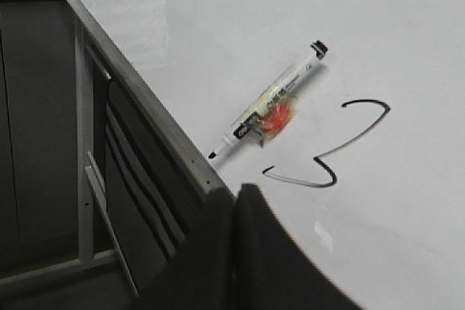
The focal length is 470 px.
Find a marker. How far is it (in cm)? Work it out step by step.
Position in the image: (296, 72)
Endpoints: (210, 159), (323, 45)
Span in pixels = √((323 − 210)² + (159 − 45)²) = 161 px
Actual span ≈ 13.5 cm
Depth = focal length × actual span / span in pixels = 470 × 13.5 / 161 = 39.4 cm
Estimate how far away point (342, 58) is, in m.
0.40
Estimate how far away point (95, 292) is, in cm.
132.9
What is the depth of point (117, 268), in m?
1.38
